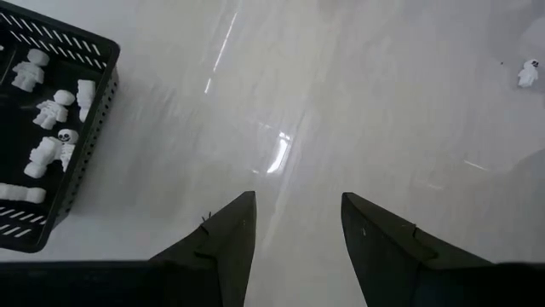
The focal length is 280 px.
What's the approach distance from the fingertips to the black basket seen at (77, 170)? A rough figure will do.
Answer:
roughly 10 centimetres
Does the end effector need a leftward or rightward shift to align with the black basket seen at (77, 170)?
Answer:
left
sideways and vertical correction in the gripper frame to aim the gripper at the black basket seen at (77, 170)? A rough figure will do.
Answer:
left: 16 centimetres, down: 3 centimetres
